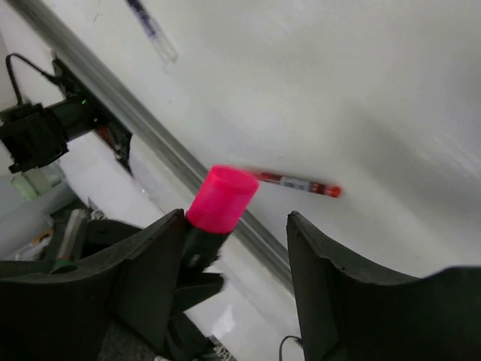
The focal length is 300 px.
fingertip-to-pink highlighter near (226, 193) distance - 13 millimetres
